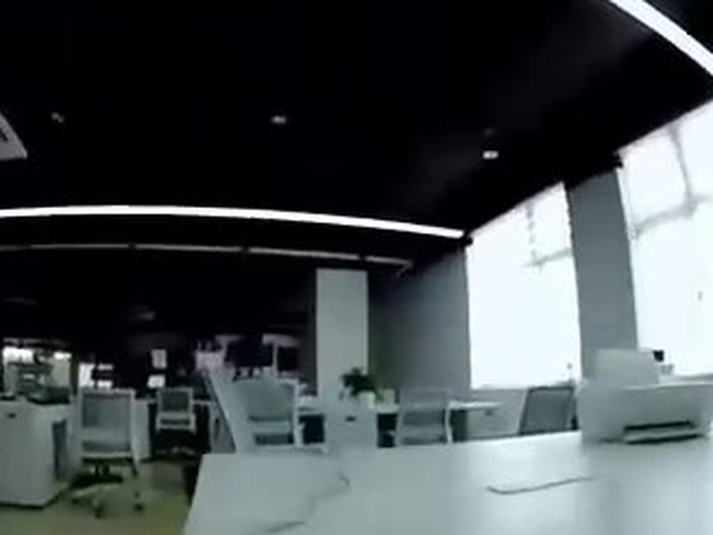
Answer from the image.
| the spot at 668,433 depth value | 37.5 in. |
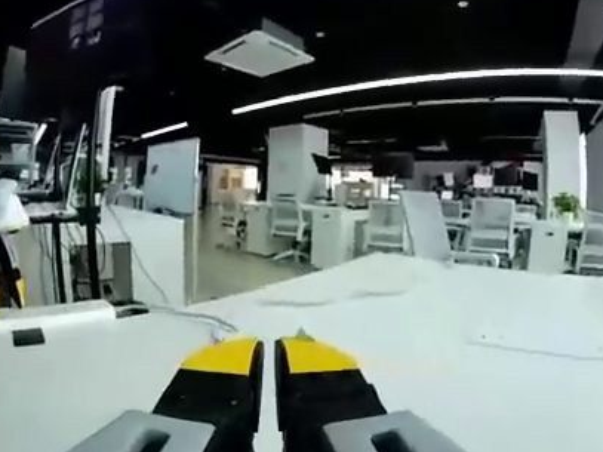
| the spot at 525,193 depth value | 174.8 in. |
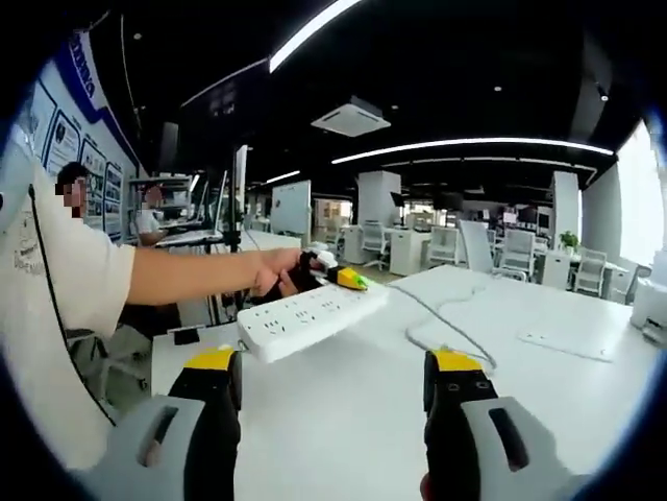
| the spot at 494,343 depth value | 12.5 in. |
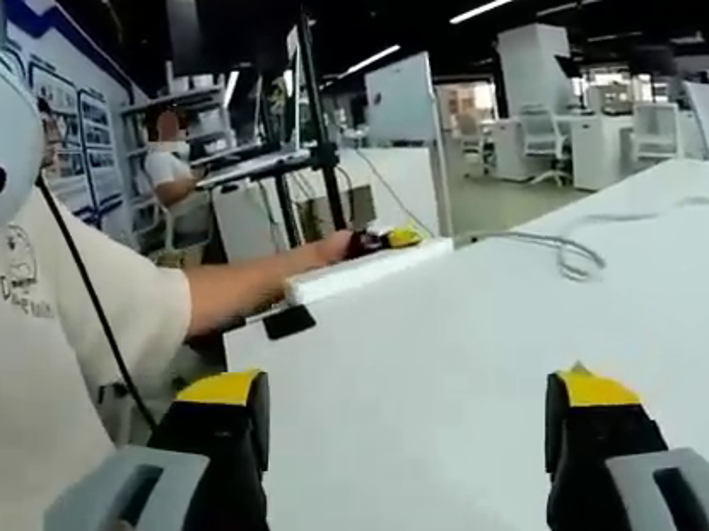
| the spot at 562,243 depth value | 15.9 in. |
